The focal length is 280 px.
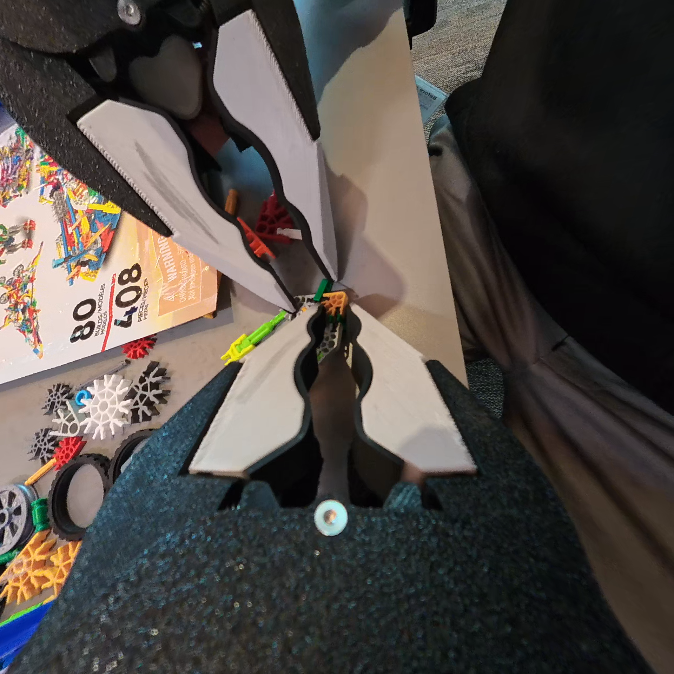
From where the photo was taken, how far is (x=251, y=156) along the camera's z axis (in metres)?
0.19

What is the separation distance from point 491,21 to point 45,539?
168.9cm

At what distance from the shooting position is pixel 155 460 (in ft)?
0.21

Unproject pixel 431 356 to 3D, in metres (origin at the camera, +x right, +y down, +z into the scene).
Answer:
(0.046, 0.009, 0.139)

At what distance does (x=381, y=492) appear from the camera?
78 mm

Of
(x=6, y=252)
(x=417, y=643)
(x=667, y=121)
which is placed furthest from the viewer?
(x=6, y=252)

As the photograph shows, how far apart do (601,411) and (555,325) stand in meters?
0.07

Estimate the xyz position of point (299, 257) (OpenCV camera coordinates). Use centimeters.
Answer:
(-2.2, -4.7, 16.8)

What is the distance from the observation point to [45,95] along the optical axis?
8.6 cm

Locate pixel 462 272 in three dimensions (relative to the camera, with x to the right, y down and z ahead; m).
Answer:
(0.102, -0.052, 0.229)

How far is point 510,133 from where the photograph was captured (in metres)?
0.16

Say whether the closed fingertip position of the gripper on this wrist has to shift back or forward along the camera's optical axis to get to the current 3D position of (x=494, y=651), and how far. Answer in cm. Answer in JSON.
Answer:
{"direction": "back", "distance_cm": 11.4}

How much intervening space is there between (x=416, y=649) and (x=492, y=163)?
0.745 feet

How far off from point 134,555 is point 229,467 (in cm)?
2.0

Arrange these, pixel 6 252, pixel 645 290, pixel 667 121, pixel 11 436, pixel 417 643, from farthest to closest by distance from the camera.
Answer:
pixel 6 252 → pixel 11 436 → pixel 645 290 → pixel 667 121 → pixel 417 643

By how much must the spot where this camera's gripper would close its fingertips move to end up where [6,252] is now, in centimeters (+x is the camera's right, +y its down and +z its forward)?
(-26.6, -5.2, 7.5)

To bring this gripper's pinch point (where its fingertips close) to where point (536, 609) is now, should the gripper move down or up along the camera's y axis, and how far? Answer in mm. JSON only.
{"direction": "down", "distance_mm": 55}

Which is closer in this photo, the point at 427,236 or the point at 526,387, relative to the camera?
the point at 427,236

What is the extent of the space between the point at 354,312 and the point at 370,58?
0.19 metres

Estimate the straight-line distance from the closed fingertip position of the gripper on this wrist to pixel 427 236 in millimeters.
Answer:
62

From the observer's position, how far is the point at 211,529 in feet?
0.16

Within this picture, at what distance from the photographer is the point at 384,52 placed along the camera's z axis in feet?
0.61

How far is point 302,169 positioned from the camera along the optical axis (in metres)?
0.12

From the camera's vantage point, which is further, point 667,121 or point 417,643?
point 667,121

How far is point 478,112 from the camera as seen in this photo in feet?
0.59

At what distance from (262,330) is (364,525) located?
0.403 ft
